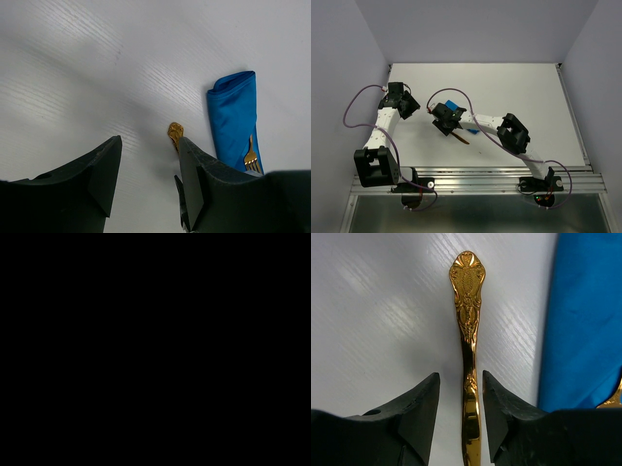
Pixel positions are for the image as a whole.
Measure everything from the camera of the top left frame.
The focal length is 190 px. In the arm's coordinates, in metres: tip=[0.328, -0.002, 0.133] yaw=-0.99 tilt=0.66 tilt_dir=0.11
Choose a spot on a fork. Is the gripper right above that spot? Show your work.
Fork: pixel (251, 156)
Spot straight below the gripper: (122, 104)
Offset right in the image ≈ 0.239 m
Offset up in the image ≈ -0.121 m
Image right, in the arm's axes = (cos(yaw), sin(yaw)) = (cos(-0.99), sin(-0.99)) = (0.549, -0.836)
Image up, in the arm's axes = (-sin(yaw), cos(yaw)) = (0.836, 0.549)
Move = offset right * image right + offset up * image up = 0.239 * (0.549, -0.836) + (-0.121) * (0.836, 0.549) = (0.030, -0.266) m
Target = tip + move = (0.328, -0.002) + (0.030, -0.266) = (0.358, -0.268) m
Distance to move = sqrt(0.030^2 + (-0.266)^2) = 0.268 m
Lined up (within 0.02 m)? 0.268 >= 0.02, so no
